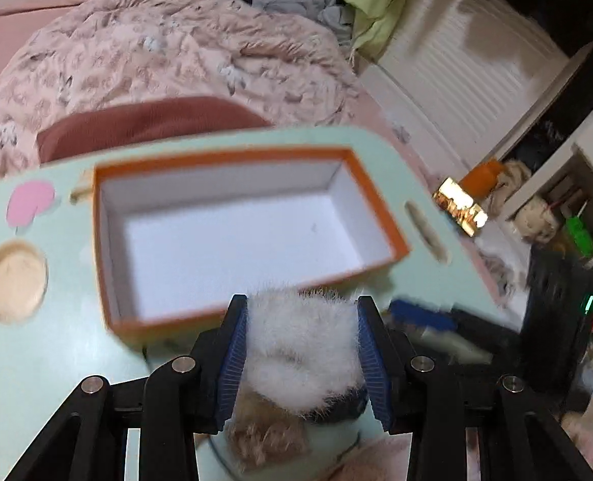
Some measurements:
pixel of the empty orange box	245,235
